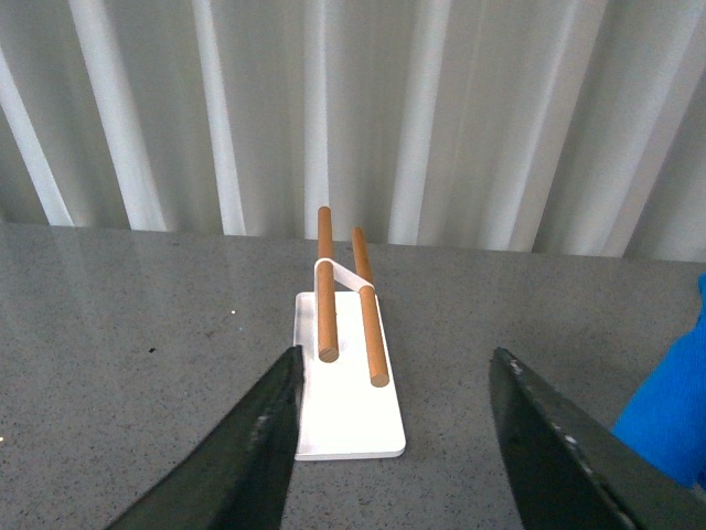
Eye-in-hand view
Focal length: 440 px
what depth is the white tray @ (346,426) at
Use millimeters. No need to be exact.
408 mm.
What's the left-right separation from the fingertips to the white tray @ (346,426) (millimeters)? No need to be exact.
Left by 14 mm.
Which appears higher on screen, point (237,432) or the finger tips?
The finger tips.
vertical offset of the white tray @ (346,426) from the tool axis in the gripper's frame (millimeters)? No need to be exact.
Down by 259 mm.
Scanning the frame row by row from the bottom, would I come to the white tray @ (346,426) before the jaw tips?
Yes.
